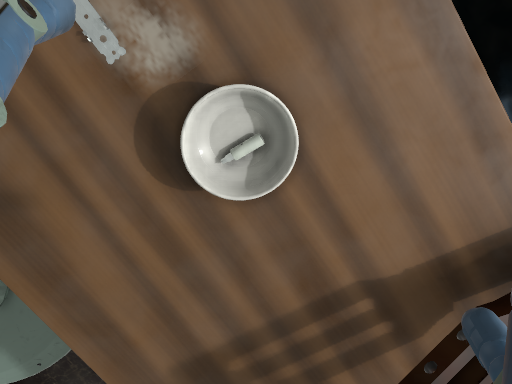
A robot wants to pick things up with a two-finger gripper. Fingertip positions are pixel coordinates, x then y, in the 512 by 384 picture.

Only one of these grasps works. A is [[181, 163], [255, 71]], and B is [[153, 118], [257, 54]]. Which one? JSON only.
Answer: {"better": "A", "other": "slips"}

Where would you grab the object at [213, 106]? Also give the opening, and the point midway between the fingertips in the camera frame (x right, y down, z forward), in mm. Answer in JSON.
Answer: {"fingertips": [[219, 72], [299, 161]], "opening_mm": 90, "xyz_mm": [4, -55, 341]}

